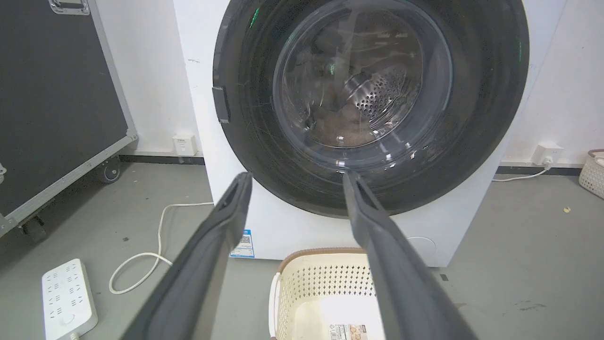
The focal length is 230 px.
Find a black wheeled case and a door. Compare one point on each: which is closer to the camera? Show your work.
Black wheeled case: at (52, 94), depth: about 70.2 cm
Door: at (485, 117), depth: about 36.4 cm
Compare the depths: 36.4 < 70.2
Closer to the camera: door
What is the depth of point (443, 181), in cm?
42.5
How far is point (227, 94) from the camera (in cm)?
39.3
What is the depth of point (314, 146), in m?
0.497
